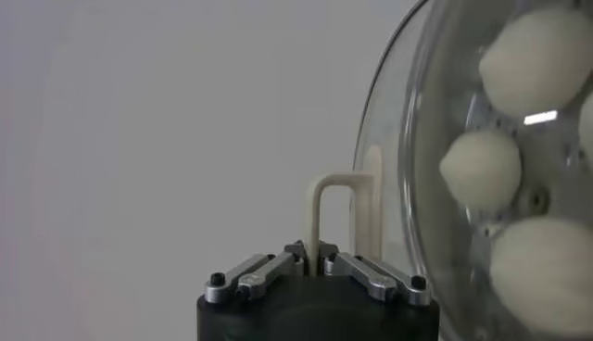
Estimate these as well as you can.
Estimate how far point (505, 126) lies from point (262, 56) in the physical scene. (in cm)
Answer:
37.2 centimetres
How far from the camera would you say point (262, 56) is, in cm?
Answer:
50.1 centimetres
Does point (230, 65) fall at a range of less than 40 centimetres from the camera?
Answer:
no
